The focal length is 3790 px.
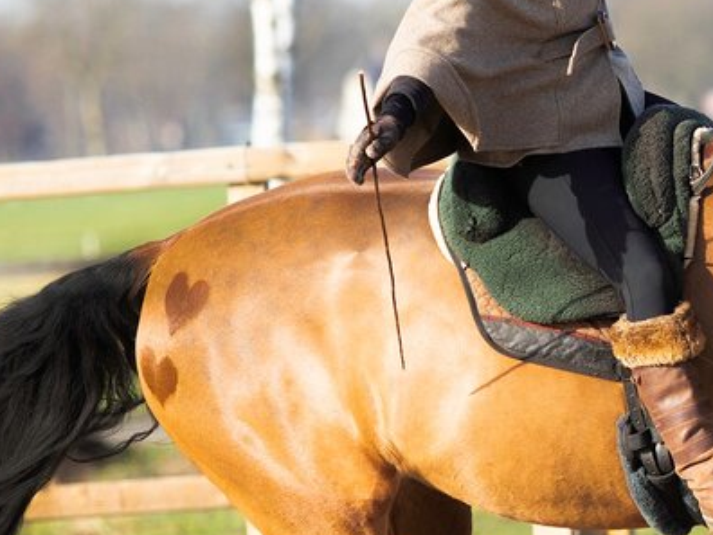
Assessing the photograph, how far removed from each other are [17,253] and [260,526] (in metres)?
51.5

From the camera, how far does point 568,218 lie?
8.49 m

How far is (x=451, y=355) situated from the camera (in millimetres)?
8838

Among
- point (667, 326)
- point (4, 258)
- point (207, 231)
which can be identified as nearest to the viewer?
point (667, 326)

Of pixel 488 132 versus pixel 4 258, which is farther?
pixel 4 258

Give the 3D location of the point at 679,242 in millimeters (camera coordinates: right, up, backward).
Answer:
(727, 57, -8504)

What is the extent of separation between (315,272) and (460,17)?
129 cm

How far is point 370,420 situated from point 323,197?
0.77 meters

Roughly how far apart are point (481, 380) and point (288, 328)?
74 centimetres

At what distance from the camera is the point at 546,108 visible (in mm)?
8504

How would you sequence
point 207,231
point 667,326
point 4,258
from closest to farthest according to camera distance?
point 667,326, point 207,231, point 4,258

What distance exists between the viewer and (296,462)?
926cm

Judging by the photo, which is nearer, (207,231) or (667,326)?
(667,326)

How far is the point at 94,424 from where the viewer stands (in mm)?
10069

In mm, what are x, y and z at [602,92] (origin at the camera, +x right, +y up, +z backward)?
(562, 400, -8653)

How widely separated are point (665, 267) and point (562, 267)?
1.01ft

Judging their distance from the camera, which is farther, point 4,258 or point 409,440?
point 4,258

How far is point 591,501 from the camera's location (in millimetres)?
8829

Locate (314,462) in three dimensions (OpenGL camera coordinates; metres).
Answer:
(-0.10, -0.47, -9.22)

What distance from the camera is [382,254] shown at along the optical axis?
9.18m

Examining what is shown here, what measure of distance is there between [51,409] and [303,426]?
967 mm

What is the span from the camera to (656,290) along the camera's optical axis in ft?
26.9

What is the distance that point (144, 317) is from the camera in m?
9.73
